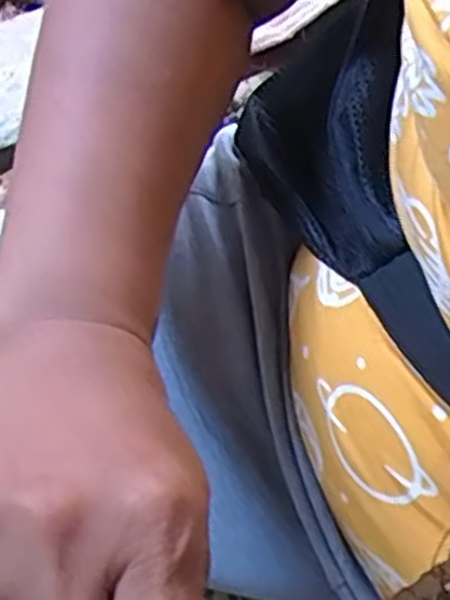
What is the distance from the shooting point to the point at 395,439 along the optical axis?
29.5 cm

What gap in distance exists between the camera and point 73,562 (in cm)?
18.7

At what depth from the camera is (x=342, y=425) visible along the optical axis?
1.021 ft

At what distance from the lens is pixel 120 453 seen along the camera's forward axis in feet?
0.665

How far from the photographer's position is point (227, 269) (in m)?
0.371

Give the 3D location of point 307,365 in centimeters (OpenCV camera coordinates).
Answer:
(3.2, 2.6, 33.1)

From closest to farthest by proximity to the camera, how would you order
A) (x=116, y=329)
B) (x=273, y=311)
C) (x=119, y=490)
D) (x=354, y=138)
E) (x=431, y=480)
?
1. (x=119, y=490)
2. (x=116, y=329)
3. (x=431, y=480)
4. (x=354, y=138)
5. (x=273, y=311)

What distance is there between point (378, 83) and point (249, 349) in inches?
4.90

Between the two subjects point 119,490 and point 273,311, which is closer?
point 119,490

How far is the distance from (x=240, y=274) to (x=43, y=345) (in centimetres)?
14.5

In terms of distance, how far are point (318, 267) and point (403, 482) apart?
0.315 ft

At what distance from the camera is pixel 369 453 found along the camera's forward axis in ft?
0.993

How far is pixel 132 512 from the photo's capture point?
19.0 cm

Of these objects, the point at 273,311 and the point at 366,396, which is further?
the point at 273,311

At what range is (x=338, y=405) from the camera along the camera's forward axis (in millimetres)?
312

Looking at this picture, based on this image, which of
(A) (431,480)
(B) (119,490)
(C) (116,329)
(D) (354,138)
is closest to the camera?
(B) (119,490)

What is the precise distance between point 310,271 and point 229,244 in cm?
4.5

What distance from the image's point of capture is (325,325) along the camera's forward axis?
0.327m

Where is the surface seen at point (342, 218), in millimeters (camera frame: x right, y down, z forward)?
(47, -33, 332)

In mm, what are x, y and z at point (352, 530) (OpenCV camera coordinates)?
(48, 86, 315)

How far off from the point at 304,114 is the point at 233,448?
0.545 feet

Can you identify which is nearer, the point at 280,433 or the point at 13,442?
the point at 13,442
